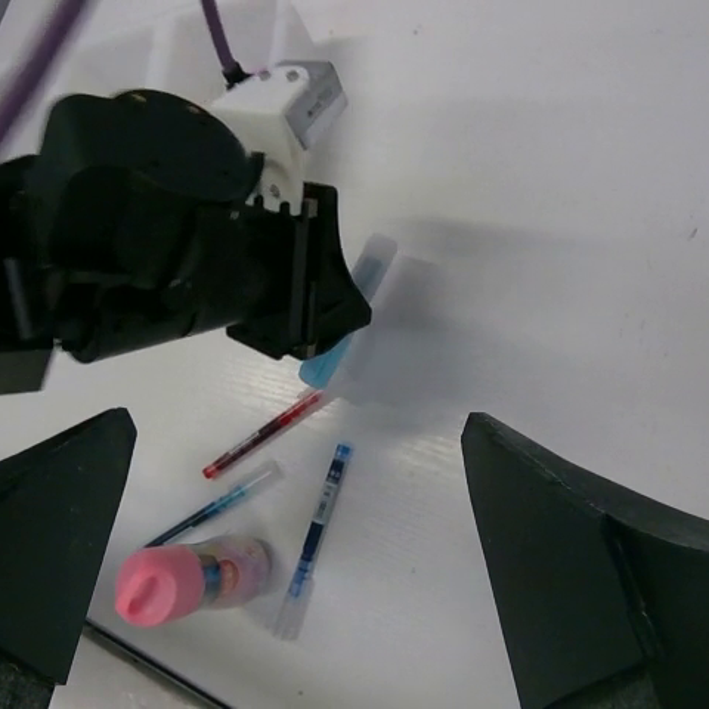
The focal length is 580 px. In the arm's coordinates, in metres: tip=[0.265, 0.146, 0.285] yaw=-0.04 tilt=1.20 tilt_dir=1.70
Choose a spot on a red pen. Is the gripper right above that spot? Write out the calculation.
Red pen: pixel (302, 406)
Where the gripper would land: (471, 489)
Error right in the picture ~ -0.122 m
Error up in the picture ~ 0.064 m
Picture right, in the arm's axes = (cos(yaw), sin(yaw)) = (cos(-0.04), sin(-0.04)) = (0.999, -0.040)
Picture up, in the arm's axes = (-sin(yaw), cos(yaw)) = (0.040, 0.999)
Move = error right * picture right + error up * picture up = -0.122 * (0.999, -0.040) + 0.064 * (0.040, 0.999) = (-0.119, 0.069) m
Goal = tip + move = (0.265, 0.146) + (-0.119, 0.069) = (0.146, 0.215) m
Length of the move = sqrt((-0.119)**2 + 0.069**2) = 0.138 m
Lined up (within 0.02 m)? 0.138 >= 0.02, so no
